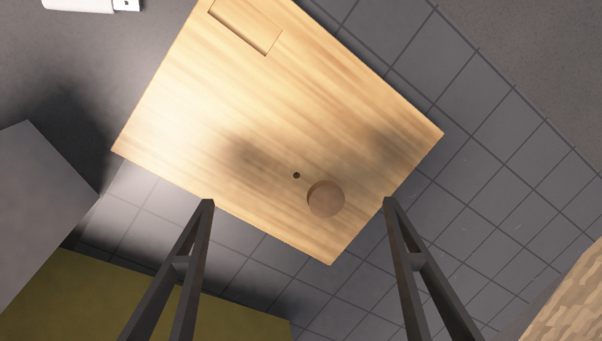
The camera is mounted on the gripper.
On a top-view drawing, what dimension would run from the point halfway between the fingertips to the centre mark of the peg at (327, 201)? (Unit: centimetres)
4
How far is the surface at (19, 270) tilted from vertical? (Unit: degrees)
0
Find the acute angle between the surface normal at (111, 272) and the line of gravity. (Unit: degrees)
90
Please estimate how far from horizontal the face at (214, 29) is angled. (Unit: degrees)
0
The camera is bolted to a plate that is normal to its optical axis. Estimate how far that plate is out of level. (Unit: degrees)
25
